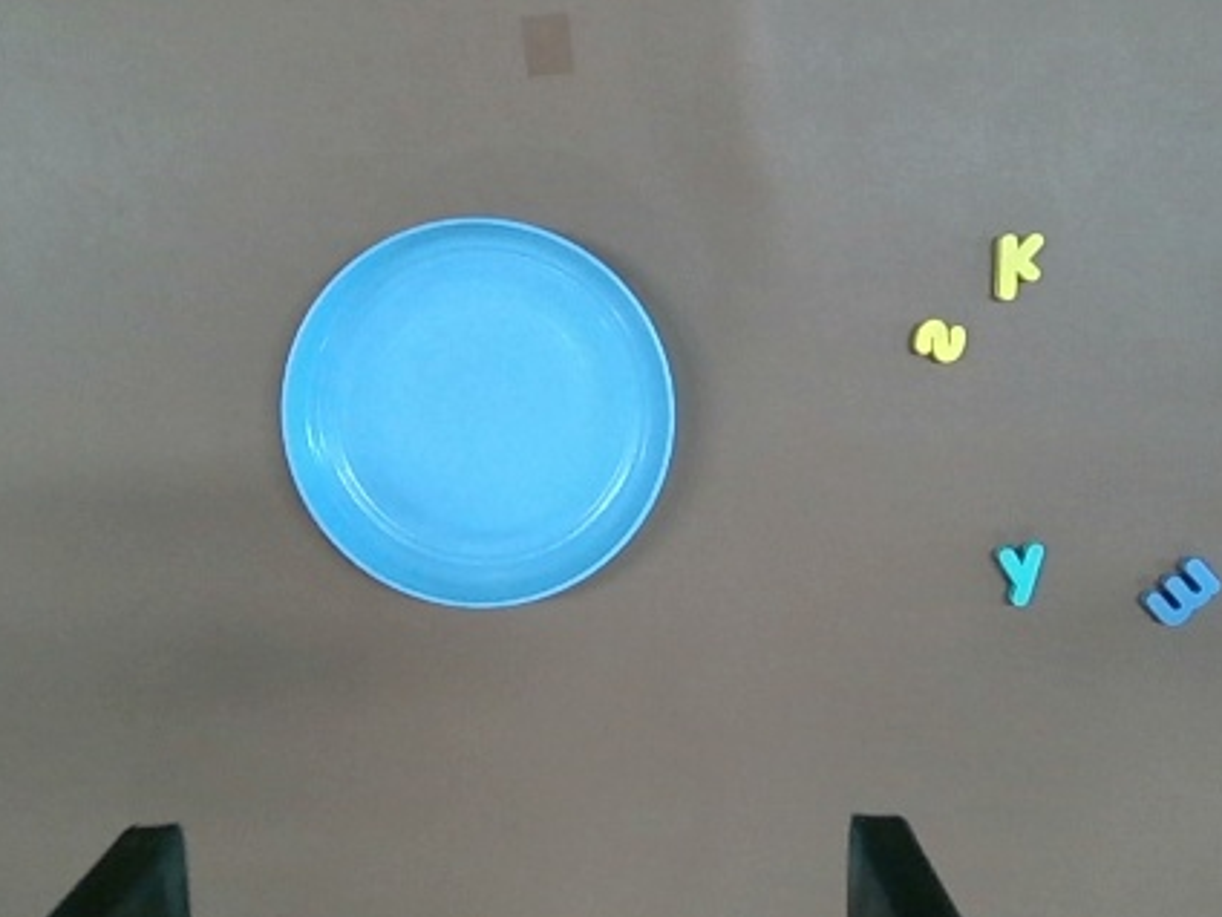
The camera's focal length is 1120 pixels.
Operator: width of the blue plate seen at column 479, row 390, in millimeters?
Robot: About 198 millimeters
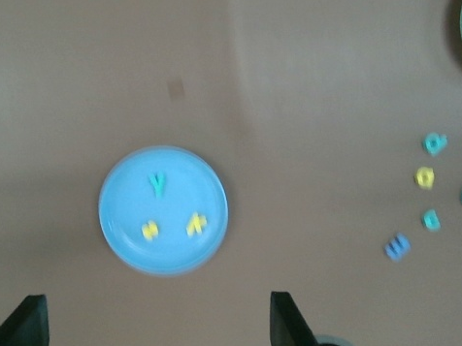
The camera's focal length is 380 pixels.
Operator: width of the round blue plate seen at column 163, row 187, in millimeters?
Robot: About 199 millimeters
